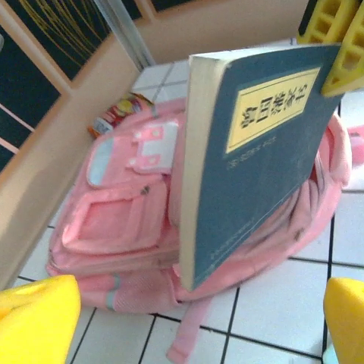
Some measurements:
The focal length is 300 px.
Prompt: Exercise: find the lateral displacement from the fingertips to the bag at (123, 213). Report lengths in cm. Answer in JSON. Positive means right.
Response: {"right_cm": -11}

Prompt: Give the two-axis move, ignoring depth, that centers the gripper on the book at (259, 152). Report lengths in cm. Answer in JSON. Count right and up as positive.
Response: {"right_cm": 3, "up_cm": 1}

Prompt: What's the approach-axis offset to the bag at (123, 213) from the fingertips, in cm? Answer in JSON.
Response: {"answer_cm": 30}

